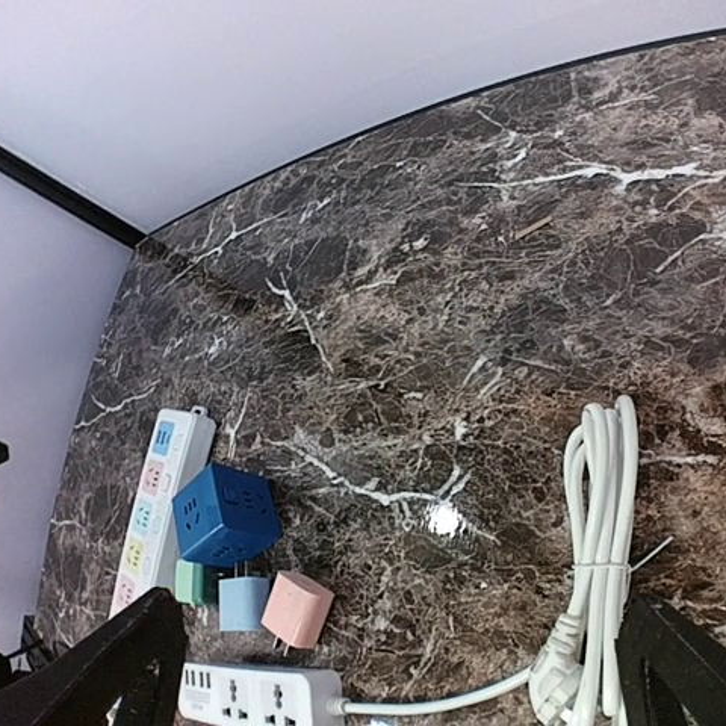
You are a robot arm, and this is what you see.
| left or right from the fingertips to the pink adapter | left |
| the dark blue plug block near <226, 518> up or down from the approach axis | down |
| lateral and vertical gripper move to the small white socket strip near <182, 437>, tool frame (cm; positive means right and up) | -21.1, -17.6 |
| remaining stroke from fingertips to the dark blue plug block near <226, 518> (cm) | 20.3 |
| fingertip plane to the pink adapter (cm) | 15.2 |
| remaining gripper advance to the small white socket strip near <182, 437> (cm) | 32.5 |
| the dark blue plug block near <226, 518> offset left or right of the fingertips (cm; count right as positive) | -12.7 |
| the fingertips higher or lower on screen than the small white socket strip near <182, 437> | lower |
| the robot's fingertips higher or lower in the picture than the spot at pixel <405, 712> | higher |
